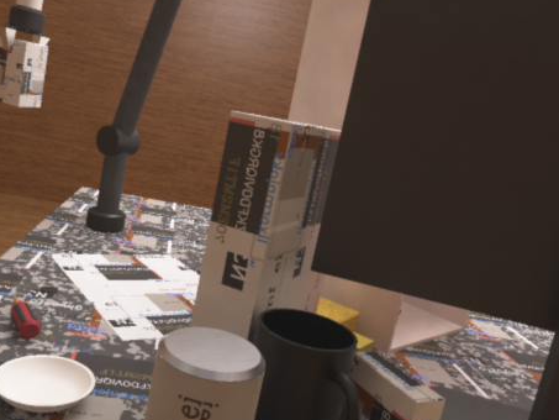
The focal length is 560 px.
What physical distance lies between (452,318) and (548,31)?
0.524 meters

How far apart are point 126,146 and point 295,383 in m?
0.678

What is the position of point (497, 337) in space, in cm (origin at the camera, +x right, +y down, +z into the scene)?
(33.7, 19.8, 90.9)

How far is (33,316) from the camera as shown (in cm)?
55.9

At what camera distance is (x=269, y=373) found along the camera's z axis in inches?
17.59

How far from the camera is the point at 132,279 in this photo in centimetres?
79.8

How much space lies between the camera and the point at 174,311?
2.348 feet

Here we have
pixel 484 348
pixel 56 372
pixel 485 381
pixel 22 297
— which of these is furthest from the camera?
pixel 484 348

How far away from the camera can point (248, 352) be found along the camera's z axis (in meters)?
0.384

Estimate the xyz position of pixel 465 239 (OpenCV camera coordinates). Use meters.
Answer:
(0.173, 0.027, 0.543)

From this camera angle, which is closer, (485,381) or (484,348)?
(485,381)

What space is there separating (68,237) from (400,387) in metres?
0.665

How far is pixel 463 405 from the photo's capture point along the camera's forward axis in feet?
2.025

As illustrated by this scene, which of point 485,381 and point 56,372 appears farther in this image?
point 485,381

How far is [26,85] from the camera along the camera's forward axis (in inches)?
43.35

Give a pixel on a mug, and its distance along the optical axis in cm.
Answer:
(304, 390), 44.0 cm

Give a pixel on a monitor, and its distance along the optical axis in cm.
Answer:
[542,205], 52.9 cm

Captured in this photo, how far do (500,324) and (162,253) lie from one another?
1.923ft

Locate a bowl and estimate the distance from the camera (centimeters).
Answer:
[43, 383], 47.9 centimeters

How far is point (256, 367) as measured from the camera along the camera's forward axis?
1.202ft
